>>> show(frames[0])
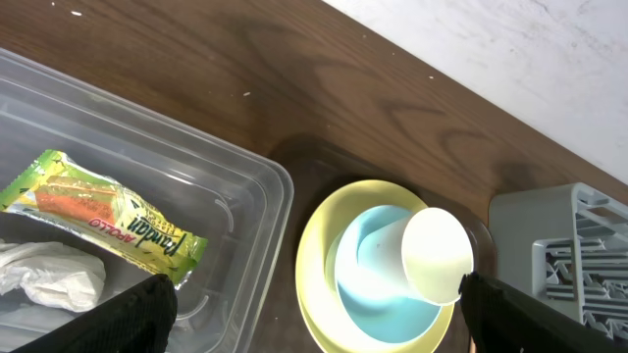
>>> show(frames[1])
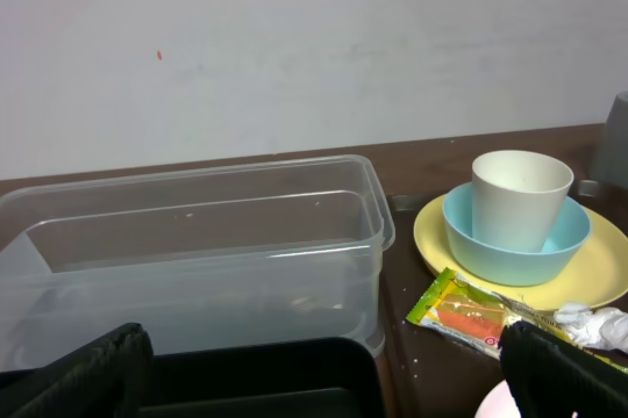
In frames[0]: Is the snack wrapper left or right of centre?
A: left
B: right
A
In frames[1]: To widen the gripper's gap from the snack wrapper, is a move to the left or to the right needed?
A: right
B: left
B
